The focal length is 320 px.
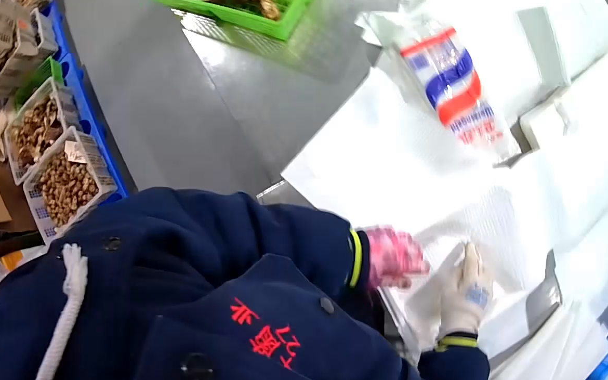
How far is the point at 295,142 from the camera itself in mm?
572

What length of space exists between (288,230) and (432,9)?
1.574 ft

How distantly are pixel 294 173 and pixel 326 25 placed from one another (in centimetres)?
29.8

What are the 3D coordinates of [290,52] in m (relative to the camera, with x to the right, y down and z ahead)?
(-0.022, -0.259, 0.564)

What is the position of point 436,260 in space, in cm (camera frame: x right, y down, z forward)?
(23.0, 11.7, 50.8)

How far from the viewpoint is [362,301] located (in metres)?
0.56

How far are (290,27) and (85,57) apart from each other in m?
1.69

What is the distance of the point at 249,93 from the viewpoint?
0.57 meters

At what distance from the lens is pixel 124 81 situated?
1.43 metres

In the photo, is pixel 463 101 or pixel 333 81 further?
pixel 333 81

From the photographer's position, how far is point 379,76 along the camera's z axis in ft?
1.80

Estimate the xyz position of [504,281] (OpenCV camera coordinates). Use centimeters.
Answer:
(36.4, 15.3, 47.4)

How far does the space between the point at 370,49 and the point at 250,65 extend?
0.23m

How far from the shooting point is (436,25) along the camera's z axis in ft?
1.52

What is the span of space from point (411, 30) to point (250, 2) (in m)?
0.31

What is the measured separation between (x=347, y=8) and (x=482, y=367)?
0.66 meters

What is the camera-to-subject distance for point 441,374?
37.8cm

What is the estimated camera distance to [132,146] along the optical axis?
1.41 m

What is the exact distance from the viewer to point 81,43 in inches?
58.49
